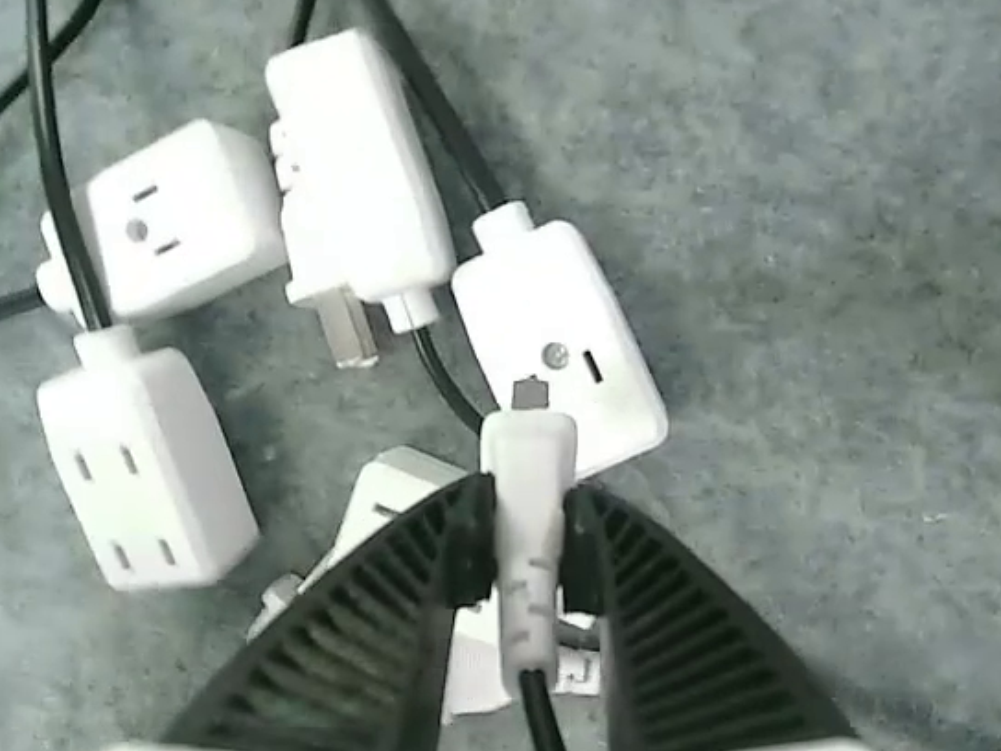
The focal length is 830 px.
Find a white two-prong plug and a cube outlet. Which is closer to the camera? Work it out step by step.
White two-prong plug: pixel (529, 457), depth ≈ 13.4 cm
Cube outlet: pixel (168, 216), depth ≈ 18.3 cm
Comparison: 13.4 < 18.3
Closer: white two-prong plug
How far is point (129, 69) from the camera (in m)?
0.198
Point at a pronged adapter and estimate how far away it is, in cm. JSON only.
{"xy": [354, 161], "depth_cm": 16.9}
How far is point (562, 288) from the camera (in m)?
0.172
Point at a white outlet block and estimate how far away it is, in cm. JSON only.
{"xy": [580, 326], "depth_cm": 17.1}
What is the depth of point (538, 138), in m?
0.184
